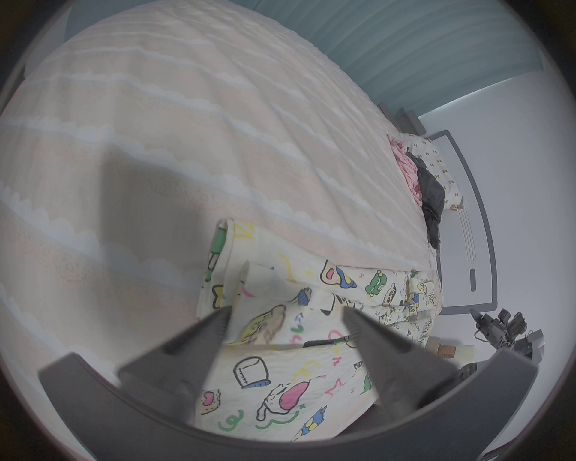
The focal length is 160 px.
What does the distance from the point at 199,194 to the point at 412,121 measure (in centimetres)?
190.3

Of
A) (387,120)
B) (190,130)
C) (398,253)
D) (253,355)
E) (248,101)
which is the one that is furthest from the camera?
(387,120)

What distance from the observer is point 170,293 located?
0.082 metres

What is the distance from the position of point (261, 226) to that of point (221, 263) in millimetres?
48

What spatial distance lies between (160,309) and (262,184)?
129 millimetres

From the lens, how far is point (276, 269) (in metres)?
0.109

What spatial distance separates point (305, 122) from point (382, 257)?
0.883ft

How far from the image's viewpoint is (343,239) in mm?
198

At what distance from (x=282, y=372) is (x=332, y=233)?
15.3 centimetres

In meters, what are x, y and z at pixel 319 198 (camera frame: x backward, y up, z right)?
(-0.185, 0.039, 0.038)

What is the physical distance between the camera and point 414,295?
28.3 centimetres

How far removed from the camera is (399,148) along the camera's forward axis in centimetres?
58.7

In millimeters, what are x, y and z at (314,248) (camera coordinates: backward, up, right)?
(-164, -19, 28)

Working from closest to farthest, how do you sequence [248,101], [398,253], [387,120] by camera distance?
[248,101] → [398,253] → [387,120]

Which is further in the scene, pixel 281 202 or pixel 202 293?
pixel 281 202

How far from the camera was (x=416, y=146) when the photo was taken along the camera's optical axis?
2.892 feet

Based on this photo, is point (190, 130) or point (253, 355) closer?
point (253, 355)

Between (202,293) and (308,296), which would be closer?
(202,293)

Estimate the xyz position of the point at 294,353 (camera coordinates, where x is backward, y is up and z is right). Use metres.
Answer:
(-0.101, -0.095, 0.005)

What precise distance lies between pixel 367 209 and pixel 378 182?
0.132 m

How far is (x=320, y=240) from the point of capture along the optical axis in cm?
17.1

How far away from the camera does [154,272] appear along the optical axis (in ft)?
0.259

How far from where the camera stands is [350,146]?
0.289m
